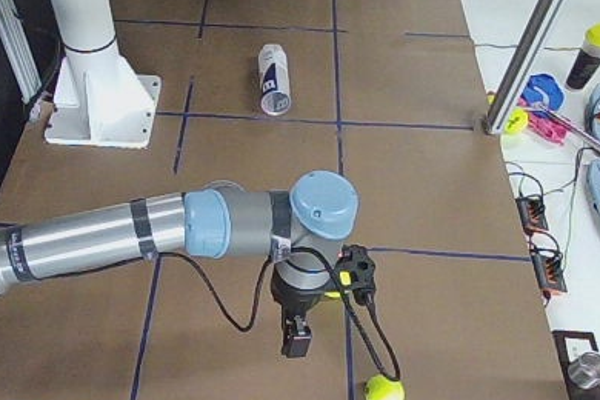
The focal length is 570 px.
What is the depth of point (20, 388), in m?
1.053
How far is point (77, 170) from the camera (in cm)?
136.5
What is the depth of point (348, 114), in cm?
147.9
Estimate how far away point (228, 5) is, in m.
1.767
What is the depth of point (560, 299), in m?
1.275
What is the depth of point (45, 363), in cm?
107.8
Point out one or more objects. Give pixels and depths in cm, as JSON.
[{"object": "dark bottle with yellow lid", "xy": [599, 39], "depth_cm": 155.7}, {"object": "spare yellow tennis ball", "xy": [516, 122], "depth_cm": 155.3}, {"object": "small metal cup", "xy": [586, 371], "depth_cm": 107.4}, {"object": "blue and pink cloth", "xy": [545, 90], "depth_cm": 167.6}]
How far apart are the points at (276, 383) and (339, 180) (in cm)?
53.3
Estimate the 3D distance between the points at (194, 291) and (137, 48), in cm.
84.3
